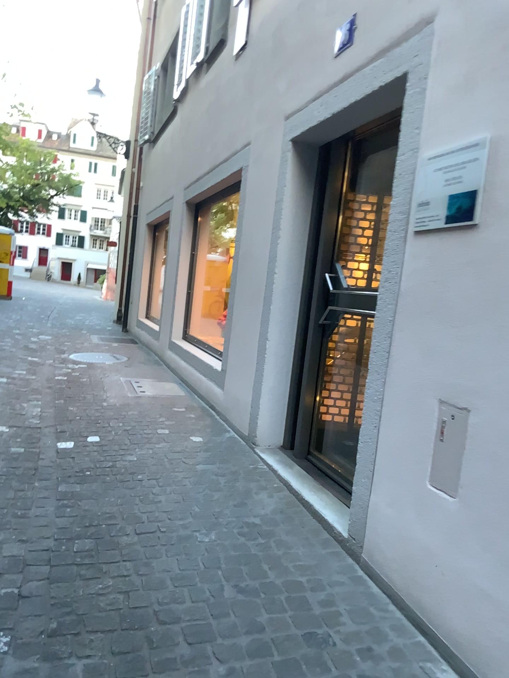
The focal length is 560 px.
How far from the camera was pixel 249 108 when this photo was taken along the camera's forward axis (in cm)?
461

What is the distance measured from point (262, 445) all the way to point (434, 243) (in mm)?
2062

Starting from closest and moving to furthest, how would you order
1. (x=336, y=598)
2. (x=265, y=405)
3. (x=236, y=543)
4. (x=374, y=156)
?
(x=336, y=598) < (x=236, y=543) < (x=265, y=405) < (x=374, y=156)

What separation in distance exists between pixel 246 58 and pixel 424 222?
11.0 feet

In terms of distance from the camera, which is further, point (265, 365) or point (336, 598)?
point (265, 365)

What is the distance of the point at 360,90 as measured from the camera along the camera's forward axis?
2826 mm

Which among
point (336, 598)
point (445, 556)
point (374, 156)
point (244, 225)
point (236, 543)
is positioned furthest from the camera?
point (244, 225)

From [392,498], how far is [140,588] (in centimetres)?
103

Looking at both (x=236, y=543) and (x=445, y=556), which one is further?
(x=236, y=543)

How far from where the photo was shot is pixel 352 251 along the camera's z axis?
397 centimetres

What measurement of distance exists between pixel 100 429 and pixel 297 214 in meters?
2.00

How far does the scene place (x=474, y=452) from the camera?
1.82 m

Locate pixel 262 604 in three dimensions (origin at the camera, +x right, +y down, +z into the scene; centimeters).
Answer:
(3, 99, 205)

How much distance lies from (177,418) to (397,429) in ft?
8.01

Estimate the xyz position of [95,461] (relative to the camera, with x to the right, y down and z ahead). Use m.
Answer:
(-0.93, 0.76, 3.31)

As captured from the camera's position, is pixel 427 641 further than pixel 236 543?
No

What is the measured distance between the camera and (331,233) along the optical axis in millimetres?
3590

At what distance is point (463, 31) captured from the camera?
2.06 meters

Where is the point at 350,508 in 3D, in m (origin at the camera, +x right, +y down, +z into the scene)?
(0.43, 0.79, 2.52)

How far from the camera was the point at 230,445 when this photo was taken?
12.6 ft

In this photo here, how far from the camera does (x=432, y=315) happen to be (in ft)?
6.93

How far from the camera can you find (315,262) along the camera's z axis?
3695 millimetres

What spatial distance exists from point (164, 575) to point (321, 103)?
103 inches
